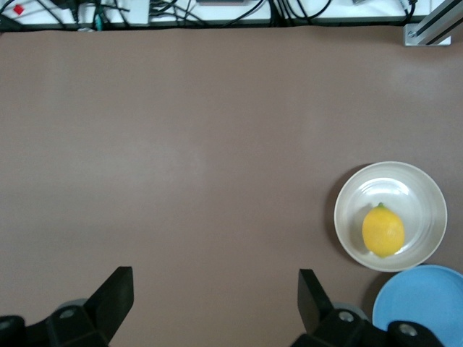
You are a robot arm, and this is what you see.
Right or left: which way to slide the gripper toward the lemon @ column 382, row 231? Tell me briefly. I'd say right.
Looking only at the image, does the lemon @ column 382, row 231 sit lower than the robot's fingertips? No.
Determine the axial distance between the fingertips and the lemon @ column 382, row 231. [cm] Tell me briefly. About 29.7cm, forward only.
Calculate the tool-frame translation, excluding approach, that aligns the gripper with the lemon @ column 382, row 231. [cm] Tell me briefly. Go 25.7cm right and 5.6cm down.
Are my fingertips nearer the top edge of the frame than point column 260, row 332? Yes.
